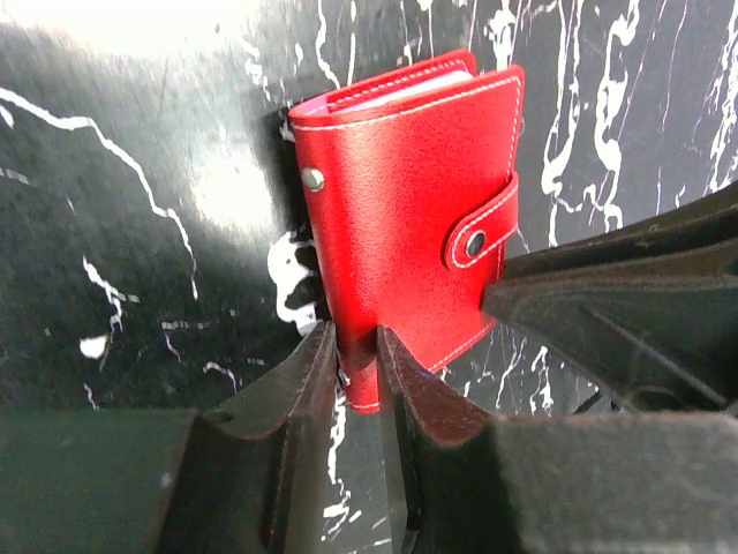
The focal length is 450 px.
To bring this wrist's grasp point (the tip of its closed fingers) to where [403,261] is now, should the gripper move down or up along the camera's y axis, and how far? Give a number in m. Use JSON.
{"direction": "up", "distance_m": 0.024}

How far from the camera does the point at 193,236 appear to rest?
12.0 centimetres

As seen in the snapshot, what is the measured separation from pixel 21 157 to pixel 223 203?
4.4 centimetres

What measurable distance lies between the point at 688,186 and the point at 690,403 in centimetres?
20.2

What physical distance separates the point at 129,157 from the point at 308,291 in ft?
0.212

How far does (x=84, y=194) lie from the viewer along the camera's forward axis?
102 mm

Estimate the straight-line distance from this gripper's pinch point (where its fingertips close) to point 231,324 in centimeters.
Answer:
4.0

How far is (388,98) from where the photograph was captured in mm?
124

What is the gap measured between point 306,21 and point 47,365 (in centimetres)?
10.9

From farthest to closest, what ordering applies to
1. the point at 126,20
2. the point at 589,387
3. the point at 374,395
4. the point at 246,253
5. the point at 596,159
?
the point at 589,387 → the point at 596,159 → the point at 374,395 → the point at 246,253 → the point at 126,20

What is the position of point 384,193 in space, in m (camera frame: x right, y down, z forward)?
(0.006, -0.024, 0.122)

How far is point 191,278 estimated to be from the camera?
0.123 m

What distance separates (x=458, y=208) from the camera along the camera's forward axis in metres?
0.143

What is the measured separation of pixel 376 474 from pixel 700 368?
131 mm

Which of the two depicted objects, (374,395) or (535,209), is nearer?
(374,395)

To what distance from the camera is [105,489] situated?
0.099 feet

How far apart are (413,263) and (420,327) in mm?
27

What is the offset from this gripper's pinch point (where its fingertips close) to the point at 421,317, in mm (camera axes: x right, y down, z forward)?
(23, -5, 5)

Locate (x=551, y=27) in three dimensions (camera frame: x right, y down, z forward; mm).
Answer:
(73, -96, 169)

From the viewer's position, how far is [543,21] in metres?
0.166

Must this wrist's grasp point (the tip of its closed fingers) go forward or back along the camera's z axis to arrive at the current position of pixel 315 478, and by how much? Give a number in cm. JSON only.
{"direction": "back", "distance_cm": 5.2}

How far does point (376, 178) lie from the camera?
0.388 feet

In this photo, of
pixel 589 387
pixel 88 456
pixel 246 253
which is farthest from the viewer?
pixel 589 387

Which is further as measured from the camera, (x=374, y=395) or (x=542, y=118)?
(x=542, y=118)

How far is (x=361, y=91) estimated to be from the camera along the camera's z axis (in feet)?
0.403

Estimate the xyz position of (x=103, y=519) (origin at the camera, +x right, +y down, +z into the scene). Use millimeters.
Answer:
(-17, 16, 29)

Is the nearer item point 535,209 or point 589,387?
point 535,209
